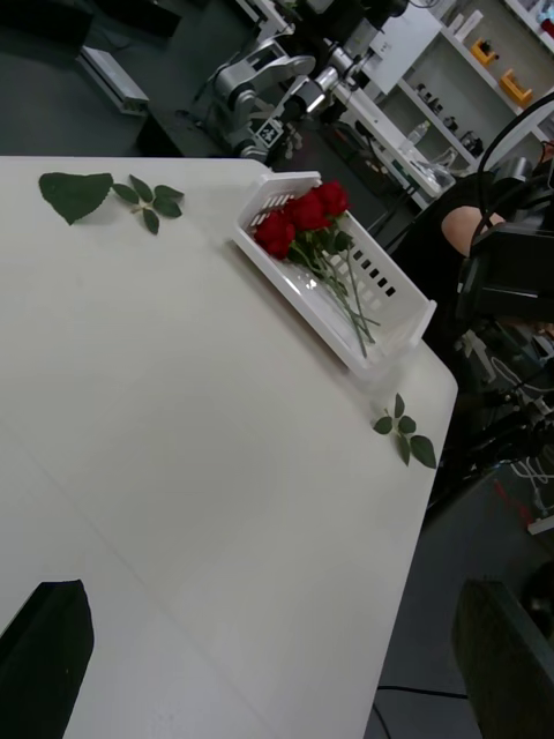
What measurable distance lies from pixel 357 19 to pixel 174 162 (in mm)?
1566

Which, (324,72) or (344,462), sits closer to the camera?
(344,462)

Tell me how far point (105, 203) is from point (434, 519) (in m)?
1.035

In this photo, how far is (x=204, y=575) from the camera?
15.87 inches

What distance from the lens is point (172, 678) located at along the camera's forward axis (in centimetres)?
34.0

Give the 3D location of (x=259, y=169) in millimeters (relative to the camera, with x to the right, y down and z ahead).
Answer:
(-36, -468, 1051)

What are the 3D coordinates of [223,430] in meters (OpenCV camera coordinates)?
(-0.058, 0.069, 0.517)

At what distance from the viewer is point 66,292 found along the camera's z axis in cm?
48.9

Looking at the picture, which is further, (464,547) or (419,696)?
(464,547)

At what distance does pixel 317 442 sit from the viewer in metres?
0.612

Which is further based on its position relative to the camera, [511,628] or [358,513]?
[358,513]

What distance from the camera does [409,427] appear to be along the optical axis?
0.774m

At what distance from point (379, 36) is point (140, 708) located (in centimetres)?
317.1

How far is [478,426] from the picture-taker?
3.876 ft

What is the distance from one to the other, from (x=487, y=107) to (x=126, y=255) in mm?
5417

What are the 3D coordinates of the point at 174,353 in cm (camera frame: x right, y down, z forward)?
(-11.8, -1.9, 53.8)

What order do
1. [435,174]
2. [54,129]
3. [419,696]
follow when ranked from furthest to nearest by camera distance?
[435,174] → [54,129] → [419,696]

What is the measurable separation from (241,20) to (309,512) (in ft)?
20.462

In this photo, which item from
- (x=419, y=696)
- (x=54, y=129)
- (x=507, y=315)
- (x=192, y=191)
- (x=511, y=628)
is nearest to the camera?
(x=511, y=628)

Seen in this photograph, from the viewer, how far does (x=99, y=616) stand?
13.16 inches

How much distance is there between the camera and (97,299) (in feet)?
1.677

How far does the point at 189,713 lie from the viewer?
0.334m

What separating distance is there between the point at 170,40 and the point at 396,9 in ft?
7.945
